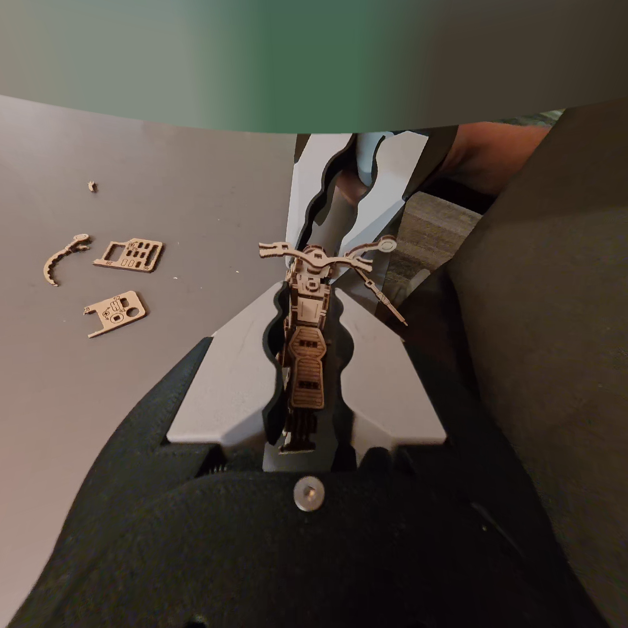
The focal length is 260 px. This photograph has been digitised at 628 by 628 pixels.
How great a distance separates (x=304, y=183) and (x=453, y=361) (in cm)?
14.8

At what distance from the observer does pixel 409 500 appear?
4.9cm

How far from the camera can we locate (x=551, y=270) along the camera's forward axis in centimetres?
12.7

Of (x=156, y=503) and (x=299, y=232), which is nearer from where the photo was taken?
(x=156, y=503)

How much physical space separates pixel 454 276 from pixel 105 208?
284 millimetres

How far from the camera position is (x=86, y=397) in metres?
0.14

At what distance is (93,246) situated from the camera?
19.1 cm

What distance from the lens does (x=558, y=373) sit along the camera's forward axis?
108mm

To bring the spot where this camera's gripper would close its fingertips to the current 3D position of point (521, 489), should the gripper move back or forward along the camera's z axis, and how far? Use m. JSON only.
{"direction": "back", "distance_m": 0.098}

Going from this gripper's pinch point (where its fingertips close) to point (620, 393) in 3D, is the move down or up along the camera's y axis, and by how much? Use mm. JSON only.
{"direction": "down", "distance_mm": 41}

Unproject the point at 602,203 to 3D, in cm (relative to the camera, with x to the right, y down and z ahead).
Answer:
(12.8, -4.9, 11.7)

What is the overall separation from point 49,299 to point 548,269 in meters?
0.28

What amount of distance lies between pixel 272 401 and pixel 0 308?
19.8 centimetres

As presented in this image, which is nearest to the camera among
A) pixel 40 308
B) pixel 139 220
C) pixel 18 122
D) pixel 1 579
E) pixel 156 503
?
pixel 156 503

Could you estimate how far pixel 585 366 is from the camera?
100 mm

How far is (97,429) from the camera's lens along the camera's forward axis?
0.448 ft

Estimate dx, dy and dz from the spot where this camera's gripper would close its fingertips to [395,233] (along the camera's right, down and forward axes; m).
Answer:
(0.081, -0.066, 0.108)

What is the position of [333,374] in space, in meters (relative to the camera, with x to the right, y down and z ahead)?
(0.013, 0.040, 0.177)

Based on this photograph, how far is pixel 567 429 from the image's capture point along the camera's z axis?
0.10 meters

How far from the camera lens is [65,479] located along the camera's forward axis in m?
0.12

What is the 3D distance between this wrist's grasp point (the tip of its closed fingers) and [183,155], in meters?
0.22

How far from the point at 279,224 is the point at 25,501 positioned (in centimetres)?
22.7

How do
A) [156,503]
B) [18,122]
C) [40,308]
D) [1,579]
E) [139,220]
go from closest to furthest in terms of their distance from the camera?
[156,503] → [1,579] → [40,308] → [139,220] → [18,122]

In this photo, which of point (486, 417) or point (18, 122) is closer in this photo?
point (486, 417)

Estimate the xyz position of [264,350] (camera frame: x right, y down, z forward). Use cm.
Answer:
(-1.7, 1.2, 9.0)

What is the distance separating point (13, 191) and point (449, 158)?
34.7 centimetres

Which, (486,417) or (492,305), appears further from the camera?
(492,305)
